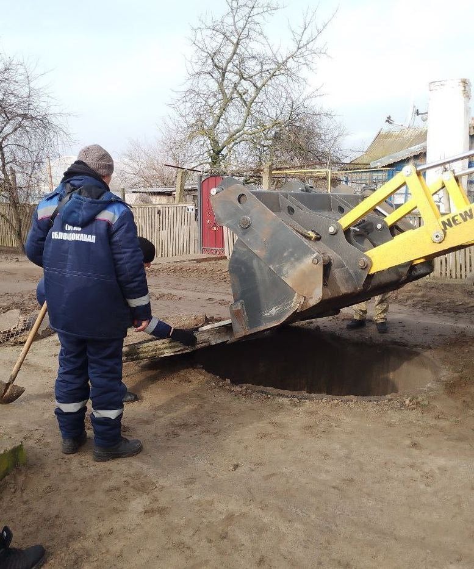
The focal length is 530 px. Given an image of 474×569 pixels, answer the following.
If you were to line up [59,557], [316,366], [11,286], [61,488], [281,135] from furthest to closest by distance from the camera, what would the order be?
[281,135] → [11,286] → [316,366] → [61,488] → [59,557]

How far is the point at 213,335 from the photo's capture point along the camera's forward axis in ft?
14.9

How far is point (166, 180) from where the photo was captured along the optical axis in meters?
32.1

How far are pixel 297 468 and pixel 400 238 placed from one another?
5.75 feet

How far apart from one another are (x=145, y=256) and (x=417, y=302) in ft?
17.3

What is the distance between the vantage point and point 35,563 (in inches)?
87.7

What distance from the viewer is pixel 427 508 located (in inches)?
103

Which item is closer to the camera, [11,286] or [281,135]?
[11,286]

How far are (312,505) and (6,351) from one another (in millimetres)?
4093

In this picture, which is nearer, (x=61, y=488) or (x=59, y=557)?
(x=59, y=557)

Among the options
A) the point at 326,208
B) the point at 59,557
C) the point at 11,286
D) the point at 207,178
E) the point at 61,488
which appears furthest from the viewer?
the point at 207,178

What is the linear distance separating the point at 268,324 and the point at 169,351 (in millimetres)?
1031

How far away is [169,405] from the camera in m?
4.16

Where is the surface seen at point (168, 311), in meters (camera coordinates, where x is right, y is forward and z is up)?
(-1.00, 7.68, -0.40)

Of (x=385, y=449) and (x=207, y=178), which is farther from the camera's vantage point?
(x=207, y=178)

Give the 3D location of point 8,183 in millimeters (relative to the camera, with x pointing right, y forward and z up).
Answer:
(-7290, 16844, 3227)

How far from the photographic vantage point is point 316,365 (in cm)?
605

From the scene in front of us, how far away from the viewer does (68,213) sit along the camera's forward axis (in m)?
2.99

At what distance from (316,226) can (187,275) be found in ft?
24.4

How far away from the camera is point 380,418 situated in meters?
3.82

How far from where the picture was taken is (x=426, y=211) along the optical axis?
3627 millimetres

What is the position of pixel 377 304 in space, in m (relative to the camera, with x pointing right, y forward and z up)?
(1.65, 6.19, -0.23)

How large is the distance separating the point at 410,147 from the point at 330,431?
80.7 feet
